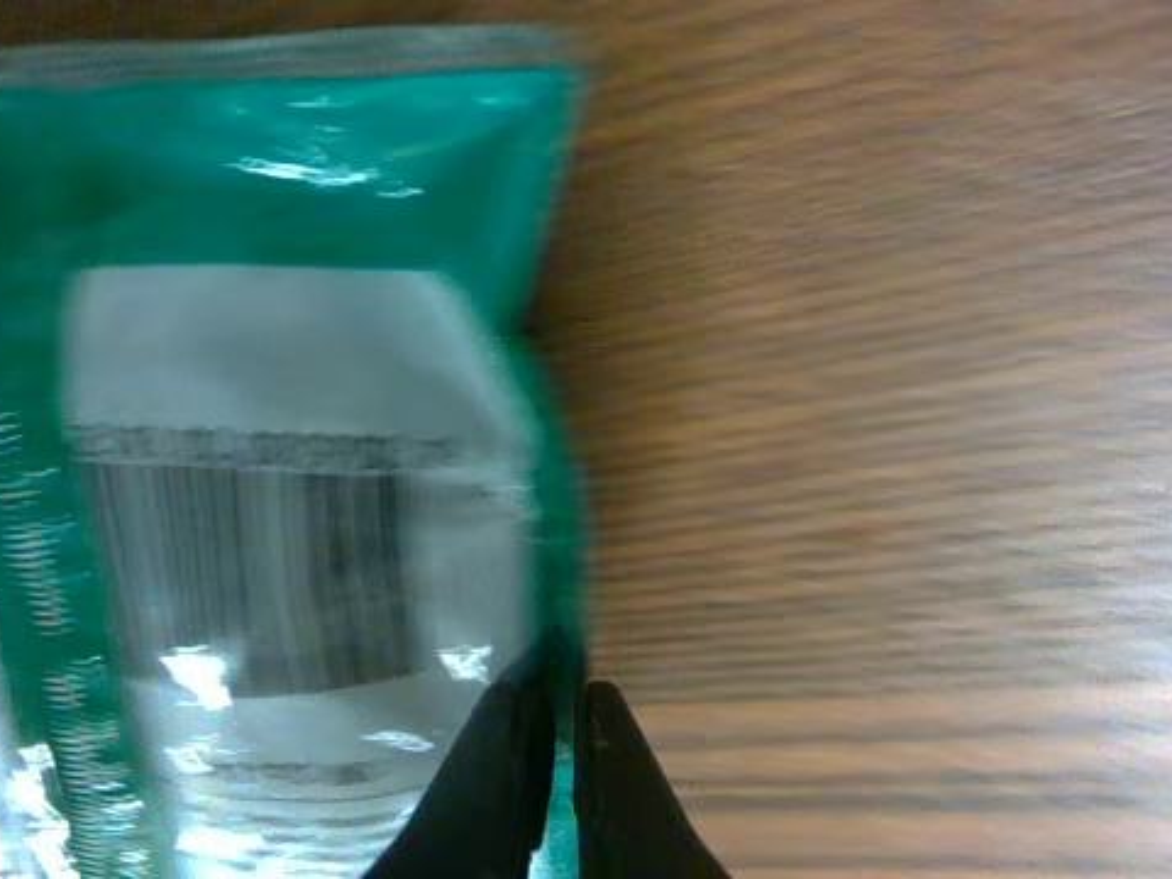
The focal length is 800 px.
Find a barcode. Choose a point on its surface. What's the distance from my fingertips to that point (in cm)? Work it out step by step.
Where the fingertips would meet: pixel (540, 728), depth ≈ 9.5 cm
Barcode: pixel (252, 553), depth ≈ 9.0 cm
Ahead = object depth − fingertip depth = 9.0 − 9.5 = -0.5 cm
Right of the fingertips ≈ -3.3 cm
Down from the fingertips ≈ -2.2 cm
Total distance = √(ahead² + right² + down²) = √((-0.5)² + (-3.3)² + (-2.2)²) = 4.0 cm
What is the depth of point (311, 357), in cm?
8.5
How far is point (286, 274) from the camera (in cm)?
8.4
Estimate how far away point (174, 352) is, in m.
0.09
